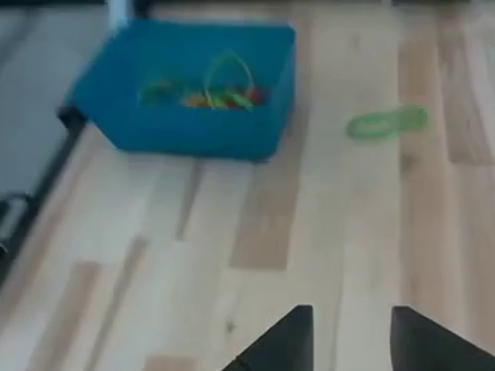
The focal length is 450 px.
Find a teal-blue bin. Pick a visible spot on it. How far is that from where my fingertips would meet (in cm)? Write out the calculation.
Where the fingertips would meet: pixel (356, 321), depth: about 10.9 cm
Teal-blue bin: pixel (160, 49), depth: about 46.0 cm
Ahead = object depth - fingertip depth = 46.0 - 10.9 = 35.1 cm
Right of the fingertips: about -16.9 cm
Down from the fingertips: about -22.2 cm
Distance = sqrt(ahead^2 + right^2 + down^2) = sqrt(35.1^2 + (-16.9)^2 + (-22.2)^2) = 44.8 cm
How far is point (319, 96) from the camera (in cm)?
45.9
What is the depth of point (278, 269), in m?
0.347
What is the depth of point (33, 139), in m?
1.732
